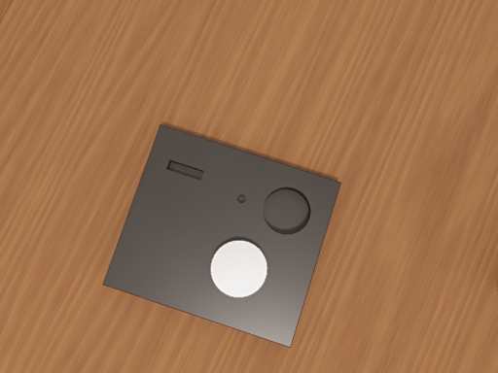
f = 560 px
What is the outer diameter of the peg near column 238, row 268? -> ~33 mm
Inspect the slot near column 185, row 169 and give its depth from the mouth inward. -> ~7 mm
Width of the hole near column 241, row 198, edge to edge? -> ~5 mm
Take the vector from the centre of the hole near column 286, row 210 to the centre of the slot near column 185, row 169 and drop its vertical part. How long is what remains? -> ~68 mm
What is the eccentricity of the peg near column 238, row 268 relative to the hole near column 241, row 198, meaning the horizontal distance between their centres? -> ~43 mm
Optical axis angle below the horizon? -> ~82°
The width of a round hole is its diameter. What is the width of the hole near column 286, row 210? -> ~29 mm
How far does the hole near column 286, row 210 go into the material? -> ~12 mm
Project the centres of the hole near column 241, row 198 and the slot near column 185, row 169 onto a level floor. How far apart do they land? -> ~39 mm
